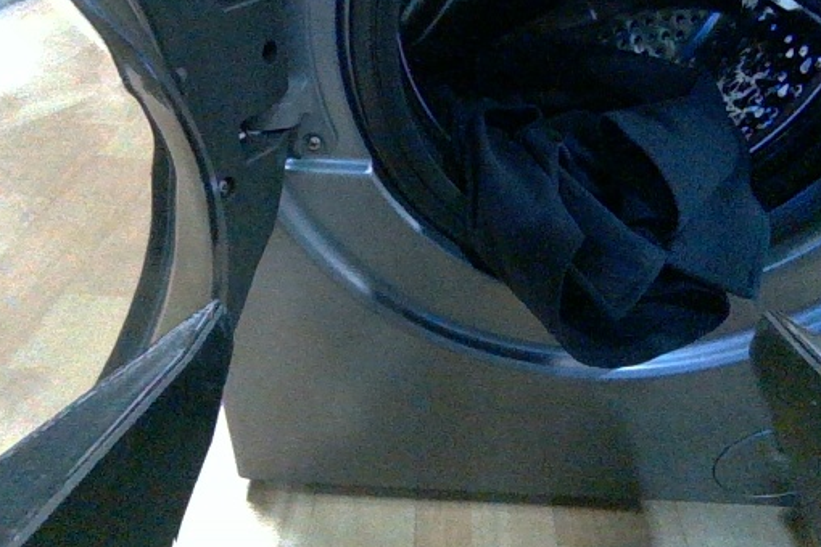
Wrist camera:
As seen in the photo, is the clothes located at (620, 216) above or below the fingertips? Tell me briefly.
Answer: The clothes located at (620, 216) appears above the fingertips in the photo.
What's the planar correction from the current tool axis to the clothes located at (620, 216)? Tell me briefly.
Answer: Move 11.5 centimeters to the right and 14.4 centimeters down.
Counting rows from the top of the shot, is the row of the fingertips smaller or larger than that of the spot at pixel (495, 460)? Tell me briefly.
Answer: The row number is smaller for the fingertips.
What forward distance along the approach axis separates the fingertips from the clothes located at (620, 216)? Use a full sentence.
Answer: In the pointing direction, the distance still to close between the jaws and the clothes located at (620, 216) is 27.7 centimeters.
